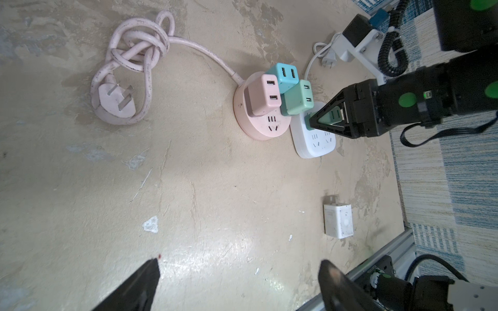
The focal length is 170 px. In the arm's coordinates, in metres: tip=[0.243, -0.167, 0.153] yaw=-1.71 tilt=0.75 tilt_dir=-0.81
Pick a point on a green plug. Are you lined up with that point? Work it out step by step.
Green plug: pixel (332, 117)
Going straight down, the gripper lands at: (178, 205)
Offset right in the picture ≈ 0.224 m
Offset up in the picture ≈ 0.120 m
Picture right, in the arm's axes = (cos(yaw), sin(yaw)) = (cos(-1.71), sin(-1.71)) = (-0.139, -0.990)
Picture up, in the arm's axes = (-sin(yaw), cos(yaw)) = (0.990, -0.139)
Move = offset right × picture right + offset up × picture up = 0.224 × (-0.139, -0.990) + 0.120 × (0.990, -0.139) = (0.088, -0.238) m
Goal = tip + move = (0.243, -0.167) + (0.088, -0.238) = (0.331, -0.405) m
Length of the move = √(0.088² + (-0.238)²) = 0.254 m
Lined up (within 0.02 m)? 0.254 ≥ 0.02, so no
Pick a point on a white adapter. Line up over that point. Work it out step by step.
White adapter: pixel (338, 221)
Going straight down, the gripper lands at: (178, 205)
Offset right in the picture ≈ 0.290 m
Offset up in the picture ≈ -0.051 m
Picture right, in the arm's axes = (cos(yaw), sin(yaw)) = (cos(-1.71), sin(-1.71)) = (-0.139, -0.990)
Picture up, in the arm's axes = (-sin(yaw), cos(yaw)) = (0.990, -0.139)
Move = offset right × picture right + offset up × picture up = 0.290 × (-0.139, -0.990) + (-0.051) × (0.990, -0.139) = (-0.091, -0.280) m
Goal = tip + move = (0.243, -0.167) + (-0.091, -0.280) = (0.152, -0.447) m
Length of the move = √((-0.091)² + (-0.280)²) = 0.294 m
Lined up before the move (within 0.02 m)? 0.294 ≥ 0.02, so no
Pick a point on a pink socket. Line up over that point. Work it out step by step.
Pink socket: pixel (258, 126)
Going straight down, the gripper lands at: (178, 205)
Offset right in the picture ≈ 0.107 m
Offset up in the picture ≈ 0.102 m
Picture right, in the arm's axes = (cos(yaw), sin(yaw)) = (cos(-1.71), sin(-1.71)) = (-0.139, -0.990)
Picture up, in the arm's axes = (-sin(yaw), cos(yaw)) = (0.990, -0.139)
Move = offset right × picture right + offset up × picture up = 0.107 × (-0.139, -0.990) + 0.102 × (0.990, -0.139) = (0.086, -0.120) m
Goal = tip + move = (0.243, -0.167) + (0.086, -0.120) = (0.329, -0.287) m
Length of the move = √(0.086² + (-0.120)²) = 0.148 m
Lined up before the move (within 0.02 m)? 0.148 ≥ 0.02, so no
